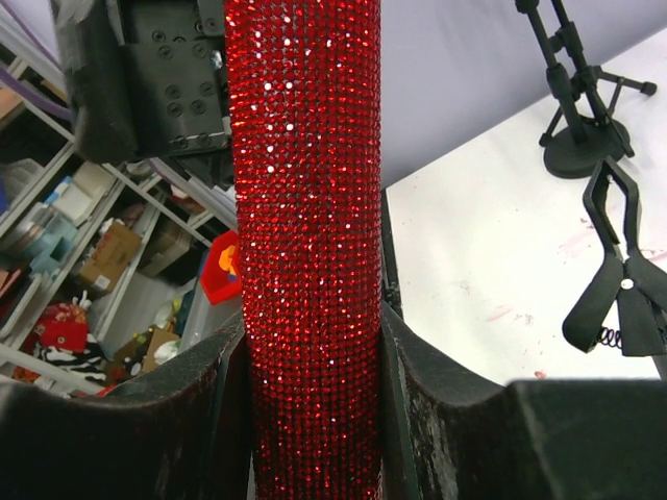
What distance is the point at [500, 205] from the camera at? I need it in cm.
64.0 cm
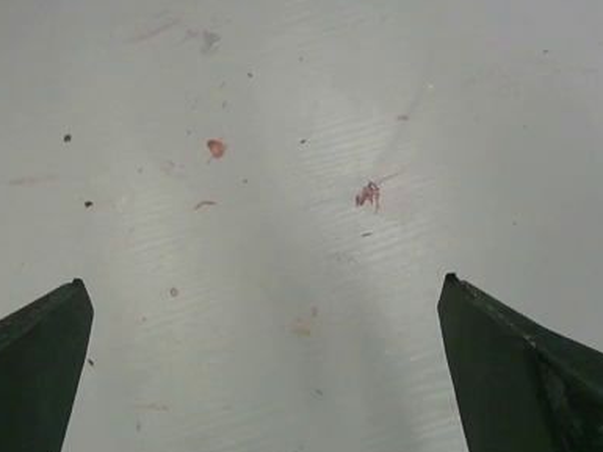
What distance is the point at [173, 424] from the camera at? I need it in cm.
31.1 cm
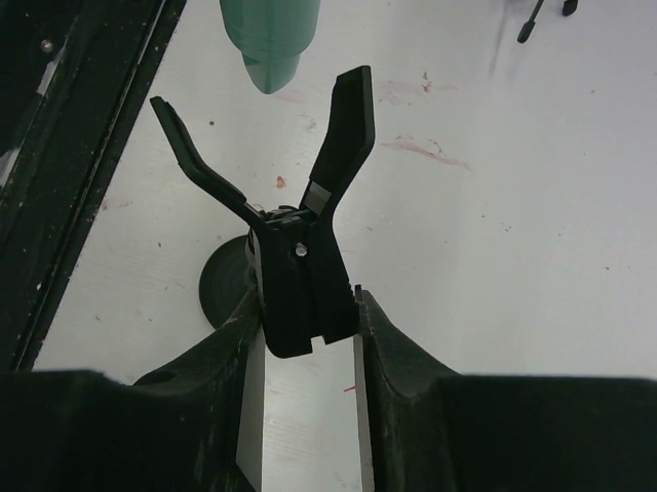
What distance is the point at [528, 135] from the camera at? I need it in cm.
49.5 cm
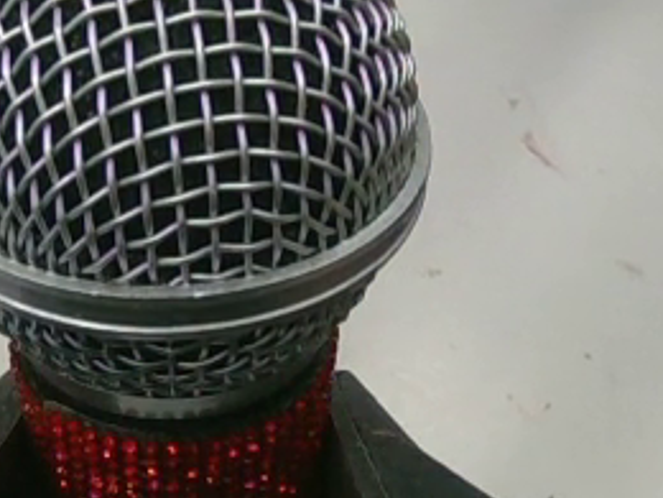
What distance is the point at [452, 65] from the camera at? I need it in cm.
56.9 cm
